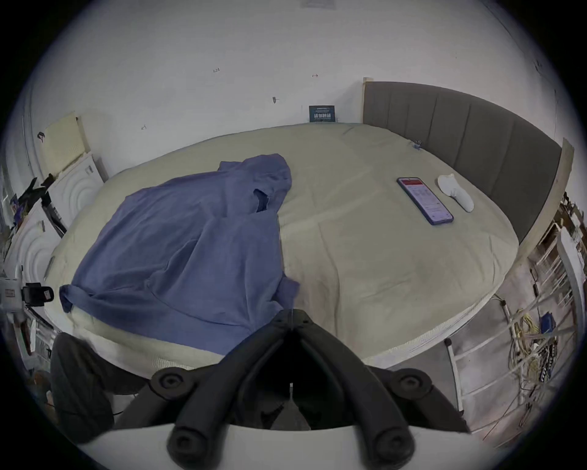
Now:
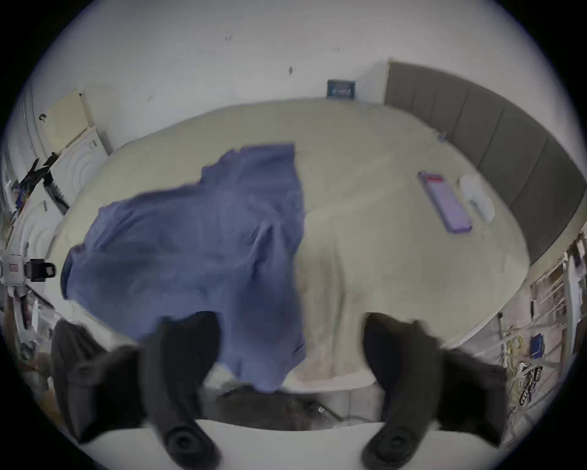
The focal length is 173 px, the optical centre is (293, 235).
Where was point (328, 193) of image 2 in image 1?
[315, 205]
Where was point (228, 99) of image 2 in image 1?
[218, 129]
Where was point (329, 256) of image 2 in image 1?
[320, 256]
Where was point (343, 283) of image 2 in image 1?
[335, 278]
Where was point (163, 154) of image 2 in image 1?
[160, 181]
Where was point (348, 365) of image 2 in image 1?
[351, 352]
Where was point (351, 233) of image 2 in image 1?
[338, 235]
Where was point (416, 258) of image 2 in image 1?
[401, 250]
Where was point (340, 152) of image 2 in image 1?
[323, 170]
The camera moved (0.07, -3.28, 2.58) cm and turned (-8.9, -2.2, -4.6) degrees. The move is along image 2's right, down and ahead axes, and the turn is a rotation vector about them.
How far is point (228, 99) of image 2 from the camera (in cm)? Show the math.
Same point in image 1: (218, 129)
Lens distortion: too large to triangulate
Depth ≈ 81.8 cm
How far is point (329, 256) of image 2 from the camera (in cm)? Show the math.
Same point in image 1: (320, 256)
Lens distortion: small
Corrected for the turn = (320, 256) rotated by (8.9, 2.2, 4.6) degrees = (326, 231)
Shift in y = 231 − 256 = -25 px
Pixels from centre = 231 − 235 = -4 px
Depth = (focal length × move down − pixels from centre × move ahead) ÷ shift = (173 × (-3.28) − (-4) × 2.58) ÷ (-25) = (-567.44 − (-10.32)) ÷ (-25) = -557.12 ÷ (-25) = 22.3 cm
